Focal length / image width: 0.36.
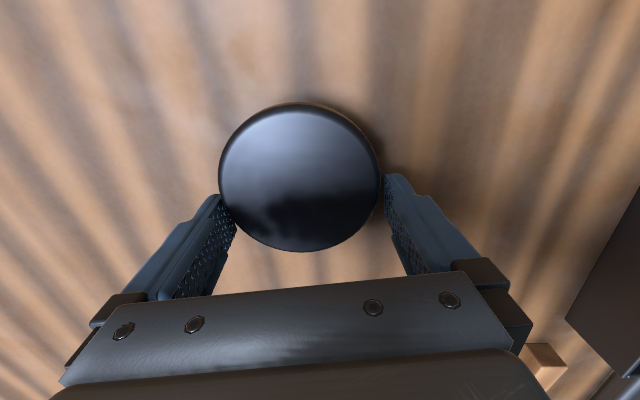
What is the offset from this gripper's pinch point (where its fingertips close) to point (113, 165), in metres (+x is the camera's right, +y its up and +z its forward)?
(-0.127, 0.025, 0.009)

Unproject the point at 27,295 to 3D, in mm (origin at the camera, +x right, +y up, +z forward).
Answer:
(-259, -85, 219)

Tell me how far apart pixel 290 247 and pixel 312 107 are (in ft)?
0.274

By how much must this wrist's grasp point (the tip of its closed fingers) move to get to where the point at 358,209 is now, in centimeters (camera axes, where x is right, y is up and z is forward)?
(3.0, -0.3, -1.2)

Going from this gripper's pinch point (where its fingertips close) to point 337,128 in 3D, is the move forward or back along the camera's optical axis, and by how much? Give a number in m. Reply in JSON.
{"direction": "back", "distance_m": 0.034}

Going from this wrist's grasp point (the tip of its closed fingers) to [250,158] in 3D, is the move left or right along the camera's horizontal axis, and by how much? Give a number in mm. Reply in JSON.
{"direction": "left", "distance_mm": 27}

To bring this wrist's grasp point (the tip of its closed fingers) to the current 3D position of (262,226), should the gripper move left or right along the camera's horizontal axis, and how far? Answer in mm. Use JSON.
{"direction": "left", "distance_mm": 26}

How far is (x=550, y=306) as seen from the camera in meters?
0.240

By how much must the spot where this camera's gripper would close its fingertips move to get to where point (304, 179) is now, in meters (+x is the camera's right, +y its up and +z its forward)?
(0.000, 0.013, -0.022)

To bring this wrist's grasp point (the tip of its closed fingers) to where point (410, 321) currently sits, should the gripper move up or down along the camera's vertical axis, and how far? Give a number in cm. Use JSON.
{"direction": "down", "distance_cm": 2.4}

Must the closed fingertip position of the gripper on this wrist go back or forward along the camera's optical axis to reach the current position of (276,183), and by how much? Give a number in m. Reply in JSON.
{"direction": "back", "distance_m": 0.021}

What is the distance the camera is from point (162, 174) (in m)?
0.166

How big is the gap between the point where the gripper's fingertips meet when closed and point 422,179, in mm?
83

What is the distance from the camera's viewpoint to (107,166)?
0.533ft

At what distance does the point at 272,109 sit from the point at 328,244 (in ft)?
0.275

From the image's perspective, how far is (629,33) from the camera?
5.20 inches

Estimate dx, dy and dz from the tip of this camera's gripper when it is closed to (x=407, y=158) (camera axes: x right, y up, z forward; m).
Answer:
(0.066, 0.030, 0.011)

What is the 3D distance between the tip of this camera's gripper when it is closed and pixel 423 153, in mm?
83

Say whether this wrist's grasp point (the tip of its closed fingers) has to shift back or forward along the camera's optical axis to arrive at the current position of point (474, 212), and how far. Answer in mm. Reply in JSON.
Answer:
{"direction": "forward", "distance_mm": 32}

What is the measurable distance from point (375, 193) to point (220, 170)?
0.274 feet
